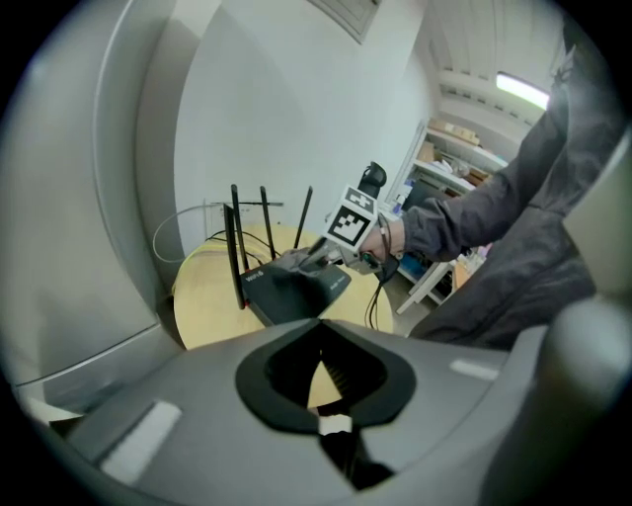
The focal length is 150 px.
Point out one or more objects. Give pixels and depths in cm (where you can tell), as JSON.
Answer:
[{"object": "grey partition", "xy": [110, 149]}, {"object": "router", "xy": [291, 292], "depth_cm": 30.1}]

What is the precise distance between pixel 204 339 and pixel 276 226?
47.7 cm

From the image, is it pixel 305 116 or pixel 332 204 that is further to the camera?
pixel 332 204

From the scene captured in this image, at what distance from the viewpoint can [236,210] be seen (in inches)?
8.74

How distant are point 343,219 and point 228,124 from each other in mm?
449

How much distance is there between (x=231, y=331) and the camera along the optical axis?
0.229m

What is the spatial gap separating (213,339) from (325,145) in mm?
743

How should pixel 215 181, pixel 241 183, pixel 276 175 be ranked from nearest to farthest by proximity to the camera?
pixel 215 181 < pixel 241 183 < pixel 276 175

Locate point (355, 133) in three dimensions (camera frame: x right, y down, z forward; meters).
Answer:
(0.182, -0.597, 0.625)

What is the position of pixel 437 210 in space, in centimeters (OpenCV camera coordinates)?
(19.2, -6.7, 19.9)

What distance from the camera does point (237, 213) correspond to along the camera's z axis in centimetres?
22.6

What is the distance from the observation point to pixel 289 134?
450mm

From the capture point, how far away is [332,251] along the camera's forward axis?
26.7 centimetres

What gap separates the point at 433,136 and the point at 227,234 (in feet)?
7.091

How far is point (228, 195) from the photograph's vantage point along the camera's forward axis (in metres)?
0.443

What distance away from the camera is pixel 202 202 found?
0.398 meters

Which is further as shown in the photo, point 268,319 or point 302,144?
point 302,144

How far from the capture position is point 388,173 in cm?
123.5
